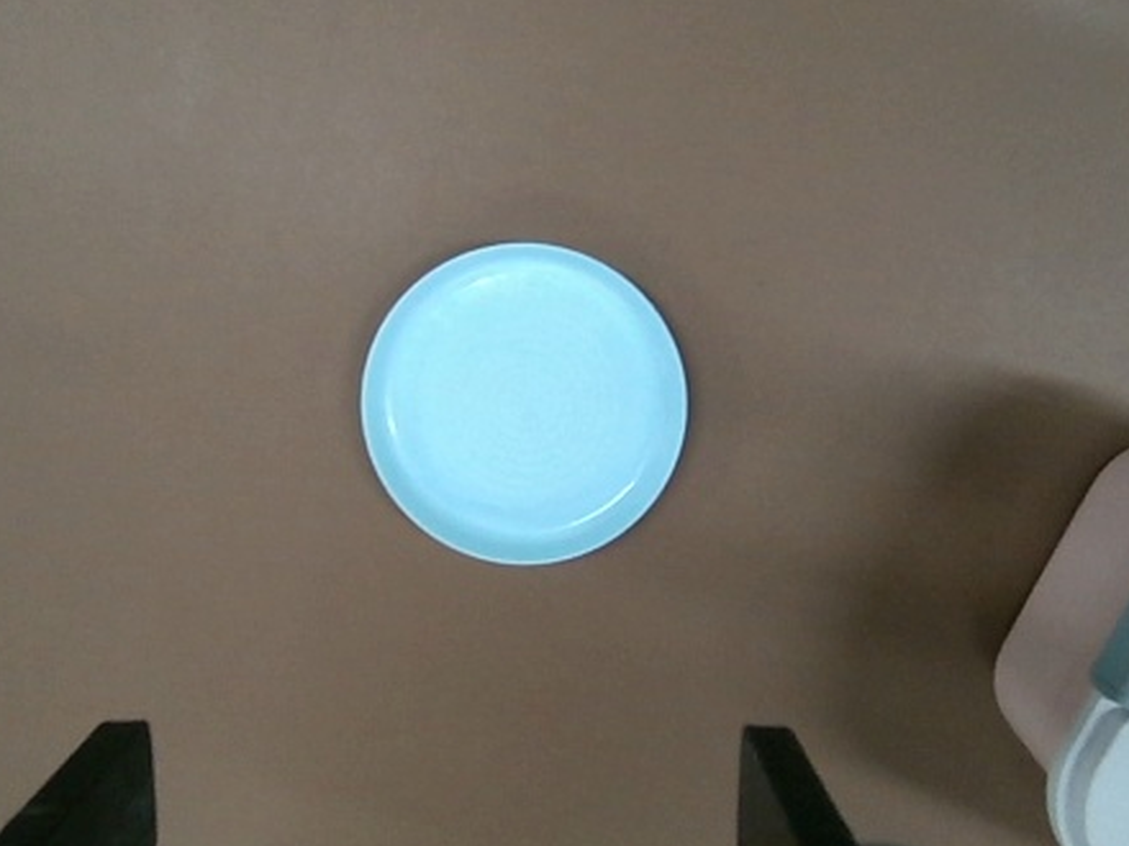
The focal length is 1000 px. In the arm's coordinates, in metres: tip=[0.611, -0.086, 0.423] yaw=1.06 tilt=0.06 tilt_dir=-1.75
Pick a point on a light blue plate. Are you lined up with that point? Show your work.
Light blue plate: at (527, 393)
Where the gripper would land: (535, 433)
Offset right in the image ≈ -0.005 m
Offset up in the image ≈ 0.023 m
Image right, in the arm's axes = (cos(yaw), sin(yaw)) = (cos(1.06), sin(1.06)) = (0.489, 0.872)
Image up, in the arm's axes = (-sin(yaw), cos(yaw)) = (-0.872, 0.489)
Move = offset right × image right + offset up × image up = -0.005 × (0.489, 0.872) + 0.023 × (-0.872, 0.489) = (-0.023, 0.007) m
Goal = tip + move = (0.611, -0.086) + (-0.023, 0.007) = (0.588, -0.079) m
Distance to move = √((-0.023)² + 0.007²) = 0.024 m
Lined up (within 0.02 m)? 0.024 ≥ 0.02, so no
